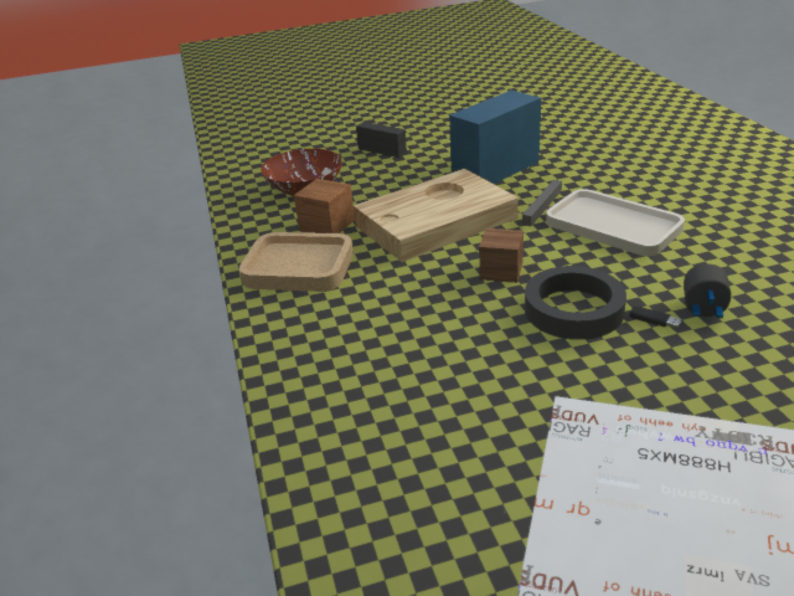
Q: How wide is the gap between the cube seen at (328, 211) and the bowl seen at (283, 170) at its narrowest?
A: 31 millimeters
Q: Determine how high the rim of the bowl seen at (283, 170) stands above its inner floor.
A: 31 millimeters
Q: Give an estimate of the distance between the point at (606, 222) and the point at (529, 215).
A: 97 millimeters
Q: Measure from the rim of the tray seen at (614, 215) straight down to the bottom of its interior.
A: 9 millimeters
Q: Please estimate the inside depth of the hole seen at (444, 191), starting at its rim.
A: 12 millimeters
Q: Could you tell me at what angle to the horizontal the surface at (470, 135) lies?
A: 90°
